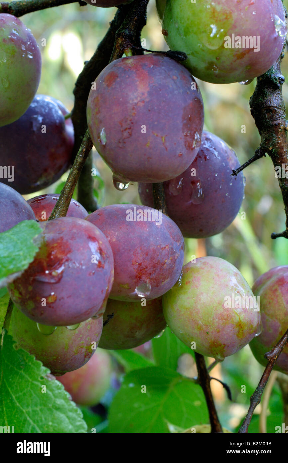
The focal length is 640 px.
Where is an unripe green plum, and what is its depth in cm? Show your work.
Pixel: (213, 308)
Opposite edges: (187, 264), (236, 351)
Apparent size = sqrt((236 - 187)^2 + (351 - 264)^2) = 100 px
Real size ≈ 3.5 cm
Depth = focal length * real size / apparent size = 640 * 3.5 / 100 = 22.4 cm
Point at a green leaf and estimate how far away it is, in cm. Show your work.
Pixel: (156, 402)
Opposite edges: (110, 407), (204, 398)
Apparent size = sqrt((204 - 110)^2 + (407 - 398)^2) = 94 px
Real size ≈ 4.6 cm
Depth = focal length * real size / apparent size = 640 * 4.6 / 94 = 31.3 cm
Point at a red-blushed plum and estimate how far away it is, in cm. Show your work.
Pixel: (146, 118)
Opposite edges: (142, 55), (150, 182)
Apparent size = sqrt((150 - 142)^2 + (182 - 55)^2) = 127 px
Real size ≈ 4.0 cm
Depth = focal length * real size / apparent size = 640 * 4.0 / 127 = 20.2 cm
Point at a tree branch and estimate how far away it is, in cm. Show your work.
Pixel: (72, 179)
Opposite edges: (56, 217), (88, 132)
Apparent size = sqrt((88 - 56)^2 + (217 - 132)^2) = 91 px
Real size ≈ 2.8 cm
Depth = focal length * real size / apparent size = 640 * 2.8 / 91 = 19.7 cm
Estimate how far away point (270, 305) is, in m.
0.246
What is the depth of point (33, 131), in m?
0.269
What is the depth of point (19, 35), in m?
0.225
